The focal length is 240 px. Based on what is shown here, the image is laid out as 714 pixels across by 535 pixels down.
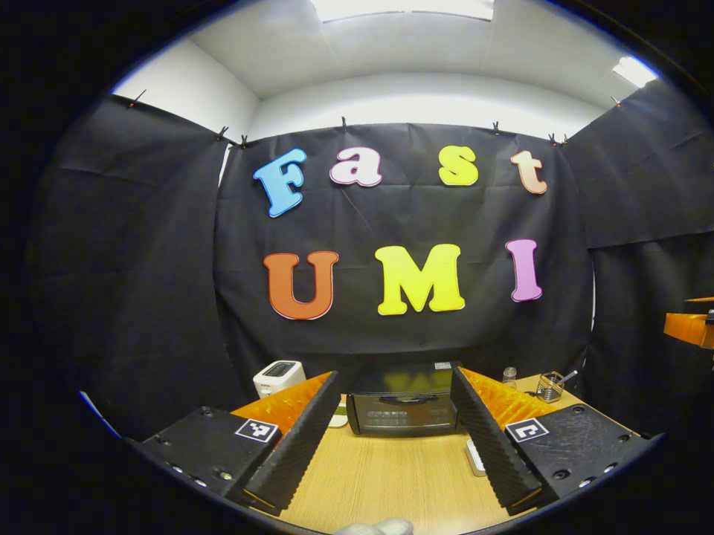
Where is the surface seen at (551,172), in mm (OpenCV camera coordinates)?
(869, -523, 740)

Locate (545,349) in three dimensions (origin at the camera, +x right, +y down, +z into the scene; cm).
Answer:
(79.6, 41.0, 72.7)

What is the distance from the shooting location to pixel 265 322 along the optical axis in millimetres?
888

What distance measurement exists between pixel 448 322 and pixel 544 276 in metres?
0.476

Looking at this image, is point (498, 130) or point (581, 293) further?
point (498, 130)

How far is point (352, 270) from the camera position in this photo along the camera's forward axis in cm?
88.5

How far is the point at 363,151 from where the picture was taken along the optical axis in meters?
0.919

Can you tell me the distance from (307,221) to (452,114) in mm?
931

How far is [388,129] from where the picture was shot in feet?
2.976

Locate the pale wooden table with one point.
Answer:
(387, 475)

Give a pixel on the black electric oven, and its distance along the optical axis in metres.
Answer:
[401, 405], 0.460 metres

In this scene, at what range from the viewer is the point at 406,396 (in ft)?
1.498

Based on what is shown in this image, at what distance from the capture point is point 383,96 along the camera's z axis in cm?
97.3

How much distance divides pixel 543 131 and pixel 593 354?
132.1cm

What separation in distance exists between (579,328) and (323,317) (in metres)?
1.095

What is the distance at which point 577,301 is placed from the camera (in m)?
0.662

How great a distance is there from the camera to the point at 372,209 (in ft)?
2.952

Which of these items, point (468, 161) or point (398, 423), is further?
point (468, 161)
